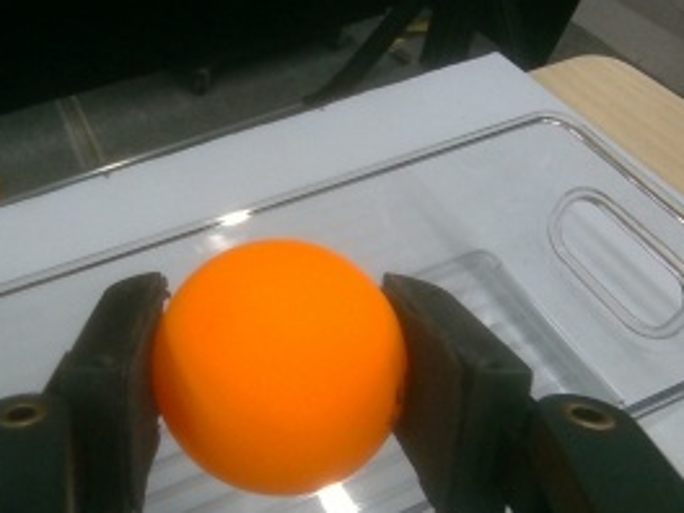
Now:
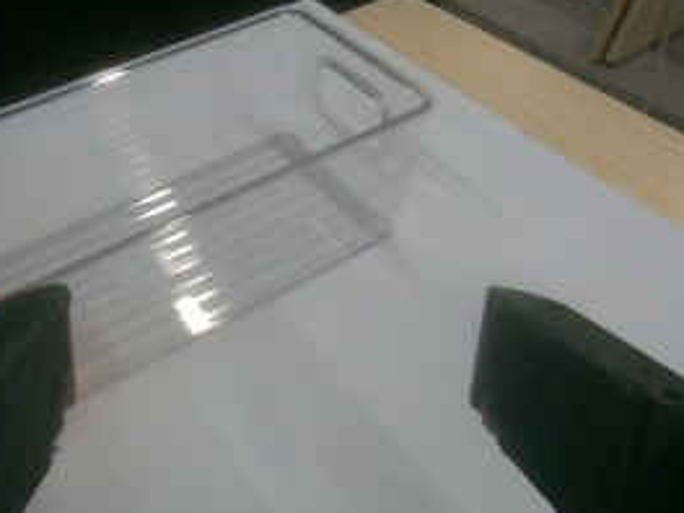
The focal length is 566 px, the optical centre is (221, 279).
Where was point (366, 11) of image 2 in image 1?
[556, 71]
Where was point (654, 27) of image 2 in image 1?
out of view
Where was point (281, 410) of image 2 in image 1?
out of view
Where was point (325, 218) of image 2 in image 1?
hidden
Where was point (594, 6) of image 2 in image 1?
out of view
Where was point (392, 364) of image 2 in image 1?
out of view
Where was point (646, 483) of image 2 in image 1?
on the gripper
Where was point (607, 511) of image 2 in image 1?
on the gripper
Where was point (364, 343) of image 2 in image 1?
out of view
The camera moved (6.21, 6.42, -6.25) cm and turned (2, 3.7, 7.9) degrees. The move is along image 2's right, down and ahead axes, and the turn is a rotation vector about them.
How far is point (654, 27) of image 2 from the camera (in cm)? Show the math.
In image 1: out of view, so can't triangulate
Depth by eye: about 148.2 cm
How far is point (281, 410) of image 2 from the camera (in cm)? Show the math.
In image 1: out of view, so can't triangulate
Depth by eye: about 22.1 cm
